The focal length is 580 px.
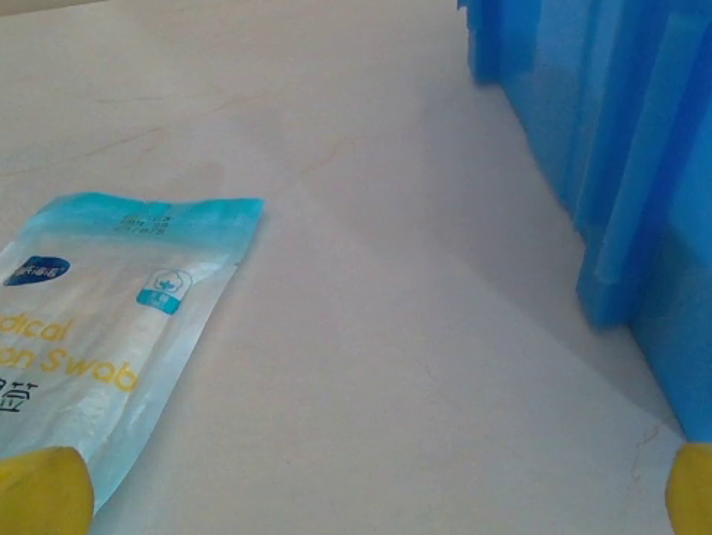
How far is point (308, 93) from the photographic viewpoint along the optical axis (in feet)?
0.900

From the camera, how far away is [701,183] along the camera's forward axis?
4.48 inches

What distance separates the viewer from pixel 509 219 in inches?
8.14

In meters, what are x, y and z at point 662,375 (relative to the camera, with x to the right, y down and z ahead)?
(0.084, 0.030, 0.155)

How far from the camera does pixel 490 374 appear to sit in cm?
16.9

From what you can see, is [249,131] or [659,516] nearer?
[659,516]

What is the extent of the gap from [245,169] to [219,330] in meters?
0.081

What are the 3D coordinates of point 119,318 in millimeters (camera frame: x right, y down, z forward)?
(-76, 16, 185)

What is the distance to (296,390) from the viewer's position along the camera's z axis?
0.173m

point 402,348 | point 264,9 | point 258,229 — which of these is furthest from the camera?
point 264,9

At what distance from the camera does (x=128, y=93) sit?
29.3 cm

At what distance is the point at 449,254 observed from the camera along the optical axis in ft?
0.656

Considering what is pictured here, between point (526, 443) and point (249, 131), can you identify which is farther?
point (249, 131)

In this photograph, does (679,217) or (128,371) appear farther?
(128,371)

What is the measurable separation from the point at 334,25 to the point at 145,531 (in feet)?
0.861

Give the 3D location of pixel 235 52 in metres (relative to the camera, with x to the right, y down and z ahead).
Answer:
(-0.065, -0.116, 0.308)

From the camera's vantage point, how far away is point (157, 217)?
224 millimetres

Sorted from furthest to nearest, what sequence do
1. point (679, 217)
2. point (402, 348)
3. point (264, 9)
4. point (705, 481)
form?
1. point (264, 9)
2. point (402, 348)
3. point (679, 217)
4. point (705, 481)

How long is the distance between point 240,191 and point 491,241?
102 mm

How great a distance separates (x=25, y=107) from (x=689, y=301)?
31.0cm

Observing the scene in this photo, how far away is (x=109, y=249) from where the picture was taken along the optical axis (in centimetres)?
21.0

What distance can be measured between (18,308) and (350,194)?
0.401 feet

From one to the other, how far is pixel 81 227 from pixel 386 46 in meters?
0.172
